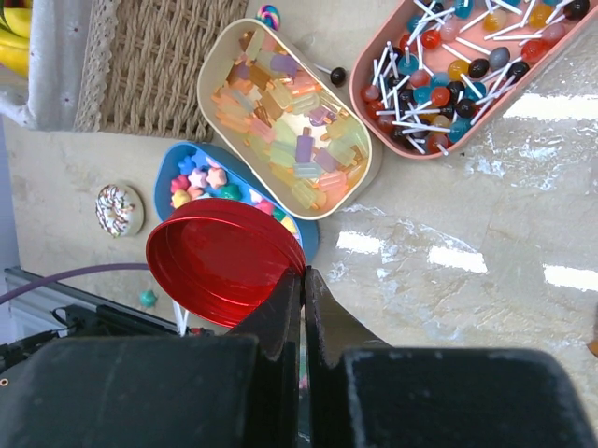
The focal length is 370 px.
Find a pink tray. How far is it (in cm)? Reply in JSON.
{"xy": [397, 23], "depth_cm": 28.1}
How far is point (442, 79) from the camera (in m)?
0.280
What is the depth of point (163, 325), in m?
0.500
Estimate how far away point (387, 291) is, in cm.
34.3
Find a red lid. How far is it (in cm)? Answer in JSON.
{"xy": [219, 256], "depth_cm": 15.5}
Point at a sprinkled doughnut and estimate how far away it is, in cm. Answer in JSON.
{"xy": [119, 205], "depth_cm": 45.1}
